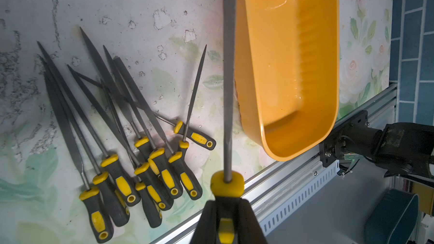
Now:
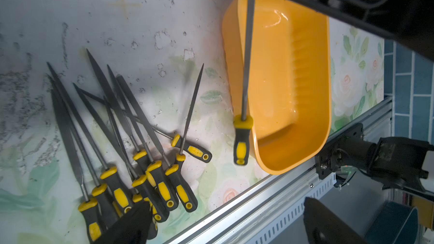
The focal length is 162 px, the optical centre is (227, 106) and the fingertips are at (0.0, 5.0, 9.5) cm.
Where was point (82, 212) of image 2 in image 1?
[83, 201]
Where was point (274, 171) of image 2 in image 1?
[280, 158]
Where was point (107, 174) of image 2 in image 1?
[108, 162]
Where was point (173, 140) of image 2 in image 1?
[176, 127]
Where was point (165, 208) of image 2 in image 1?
[169, 196]
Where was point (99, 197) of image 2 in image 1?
[100, 186]
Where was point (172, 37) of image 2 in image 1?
[172, 16]
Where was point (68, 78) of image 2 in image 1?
[62, 59]
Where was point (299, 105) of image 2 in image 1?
[304, 91]
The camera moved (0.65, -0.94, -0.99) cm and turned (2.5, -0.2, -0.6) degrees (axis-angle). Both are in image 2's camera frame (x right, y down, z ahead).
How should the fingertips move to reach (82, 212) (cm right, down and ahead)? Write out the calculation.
Match in image 1: (83, 201)
Lens distortion: small
Corrected for the turn = (83, 201) rotated by (-2.5, 0.2, 0.6) degrees = (79, 209)
Parallax in x = 79 - 82 = -3 px, too small to triangulate
Depth by eye ≈ 17.5 cm
Right of the camera ≈ -15.8 cm
Down from the camera ≈ 10.7 cm
Offset = (right, down, depth) - fingertips = (-15.8, 10.7, 17.5) - (0.0, 5.0, 9.5) = (-15.8, 5.7, 8.0) cm
Between the fingers? no
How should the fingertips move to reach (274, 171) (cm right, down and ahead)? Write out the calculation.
Match in image 1: (280, 158)
Lens distortion: small
Corrected for the turn = (280, 158) rotated by (-2.5, 0.2, 0.6) degrees = (281, 167)
Parallax in x = 281 - 274 = 7 px, too small to triangulate
Depth by eye ≈ 22.2 cm
Right of the camera ≈ 6.3 cm
Down from the camera ≈ 8.4 cm
Offset = (right, down, depth) - fingertips = (6.3, 8.4, 22.2) - (0.0, 5.0, 9.5) = (6.3, 3.4, 12.7) cm
Between the fingers? no
